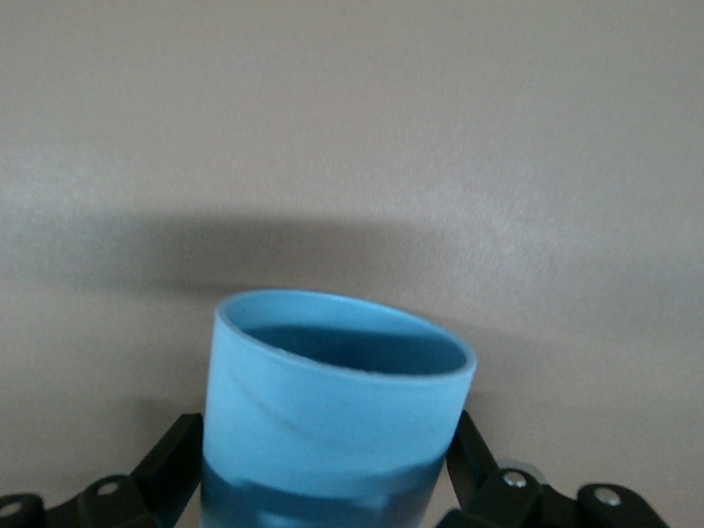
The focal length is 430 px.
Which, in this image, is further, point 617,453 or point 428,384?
point 617,453

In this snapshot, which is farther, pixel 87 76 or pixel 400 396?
pixel 87 76

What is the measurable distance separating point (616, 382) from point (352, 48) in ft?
0.541

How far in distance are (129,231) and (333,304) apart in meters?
0.086

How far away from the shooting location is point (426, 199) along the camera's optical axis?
6.45 inches

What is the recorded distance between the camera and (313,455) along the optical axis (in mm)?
100

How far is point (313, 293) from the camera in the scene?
158 mm

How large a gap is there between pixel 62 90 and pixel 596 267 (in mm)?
219

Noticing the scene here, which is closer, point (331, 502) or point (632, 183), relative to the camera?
point (331, 502)

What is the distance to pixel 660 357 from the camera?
164 mm

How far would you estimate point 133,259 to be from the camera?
16.8 centimetres

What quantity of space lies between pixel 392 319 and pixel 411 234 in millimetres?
33

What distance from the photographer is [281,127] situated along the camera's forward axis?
0.540 ft

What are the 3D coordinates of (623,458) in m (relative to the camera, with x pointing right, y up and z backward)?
(0.107, -0.077, -0.166)

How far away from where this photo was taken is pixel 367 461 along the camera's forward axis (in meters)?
0.102

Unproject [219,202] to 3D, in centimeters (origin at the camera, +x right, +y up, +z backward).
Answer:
(-5.2, 2.4, -16.7)

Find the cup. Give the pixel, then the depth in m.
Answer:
(335,414), 0.098 m

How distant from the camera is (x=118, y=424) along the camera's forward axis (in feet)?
0.564
